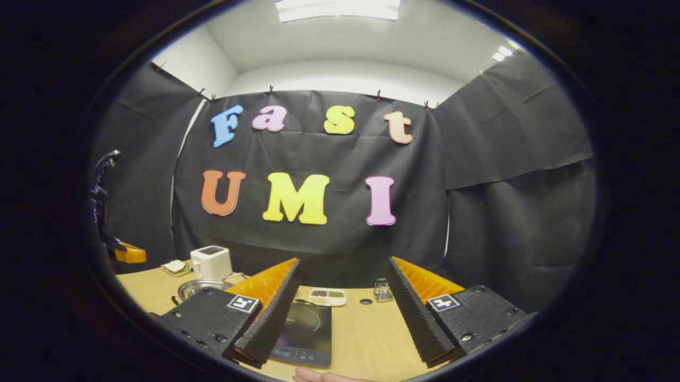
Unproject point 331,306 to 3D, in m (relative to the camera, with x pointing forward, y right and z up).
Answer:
(0.496, -0.041, -0.460)

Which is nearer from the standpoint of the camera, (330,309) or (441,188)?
(330,309)

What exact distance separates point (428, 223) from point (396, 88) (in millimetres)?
1390

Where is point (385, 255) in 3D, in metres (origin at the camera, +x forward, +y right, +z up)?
(0.900, 0.248, -0.389)

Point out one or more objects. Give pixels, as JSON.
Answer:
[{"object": "pot", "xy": [200, 288]}, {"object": "cooktop", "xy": [306, 329]}]

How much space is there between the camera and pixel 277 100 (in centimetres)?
104.0

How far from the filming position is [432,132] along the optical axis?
1.08 m

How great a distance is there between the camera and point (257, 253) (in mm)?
849

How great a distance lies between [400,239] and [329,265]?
1.441 feet

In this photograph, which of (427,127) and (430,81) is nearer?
(427,127)

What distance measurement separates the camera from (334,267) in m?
0.88

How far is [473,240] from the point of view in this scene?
26.63 inches

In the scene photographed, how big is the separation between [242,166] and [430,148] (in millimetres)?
1248

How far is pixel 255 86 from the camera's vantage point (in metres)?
1.15

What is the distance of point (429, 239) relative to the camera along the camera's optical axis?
900 mm

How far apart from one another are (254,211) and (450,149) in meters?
1.33

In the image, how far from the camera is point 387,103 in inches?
45.44

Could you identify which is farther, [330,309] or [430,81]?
[430,81]
